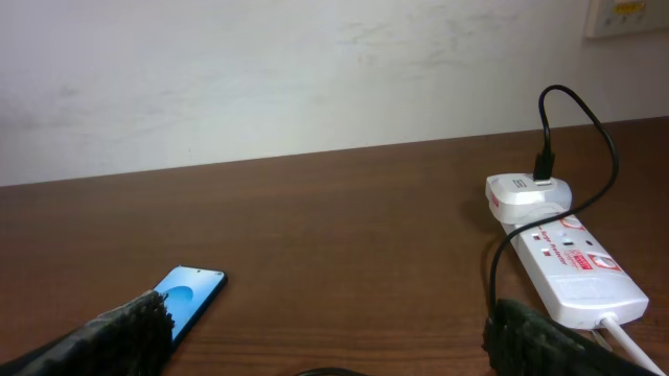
Query: How far back from the lens is the phone, in cm?
Result: 35.5 cm
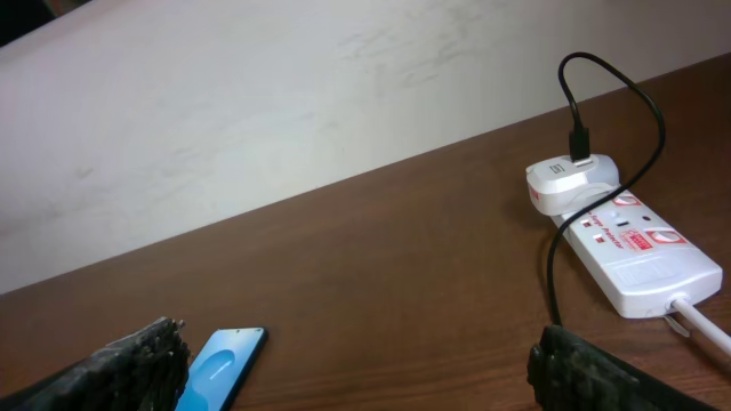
Query: How far back from the lens is the phone, in cm?
Result: 34.8 cm
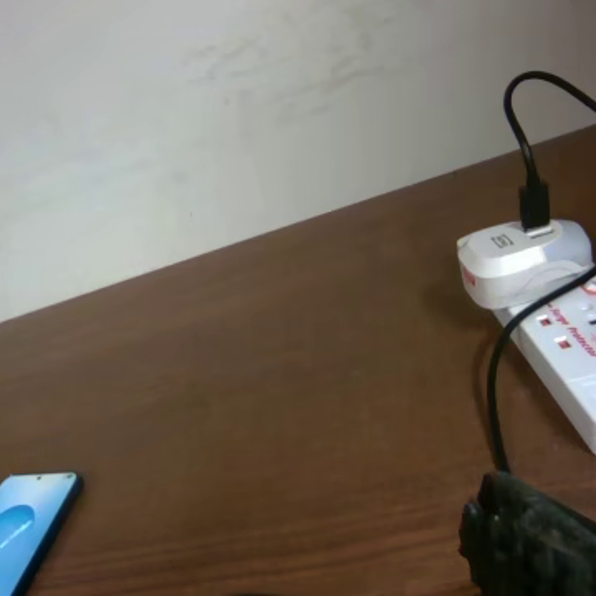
Query: How far back from the lens is the phone, in cm?
Result: 35.2 cm
